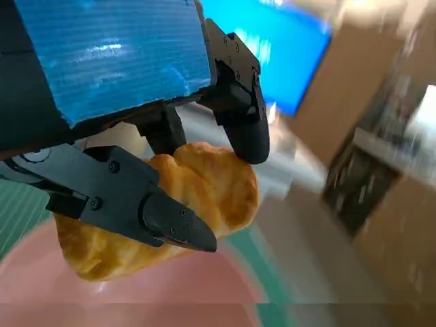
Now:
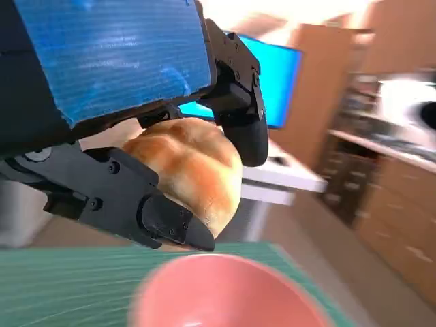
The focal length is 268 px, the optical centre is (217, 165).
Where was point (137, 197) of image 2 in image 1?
on the gripper
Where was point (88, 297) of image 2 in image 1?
[12, 236]
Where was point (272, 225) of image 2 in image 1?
[270, 225]
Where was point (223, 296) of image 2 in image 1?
[162, 271]
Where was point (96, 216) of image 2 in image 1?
on the gripper
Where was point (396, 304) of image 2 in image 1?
out of view
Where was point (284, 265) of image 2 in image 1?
[257, 259]
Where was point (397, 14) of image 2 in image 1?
out of view
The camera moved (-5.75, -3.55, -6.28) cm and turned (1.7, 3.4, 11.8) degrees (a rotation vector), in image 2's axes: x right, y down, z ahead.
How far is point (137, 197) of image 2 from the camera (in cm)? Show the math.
Same point in image 1: it moves with the camera, so can't triangulate
Depth by eye ~ 9.1 cm
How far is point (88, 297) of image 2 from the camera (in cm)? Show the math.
Same point in image 1: (12, 236)
Lens distortion: small
Without the rotation = (12, 236) rotated by (-1.7, -3.4, -11.8) degrees = (4, 293)
Parallax in x = 4 - 88 = -84 px
Pixels from centre = 4 - 217 = -213 px
Depth = (focal length * move right - pixels from centre * move ahead) / parallax = (268 * (-5.75) - (-213) * (-6.28)) / (-84) = (-1541 - 1337.64) / (-84) = -2878.64 / (-84) = 34.3 cm
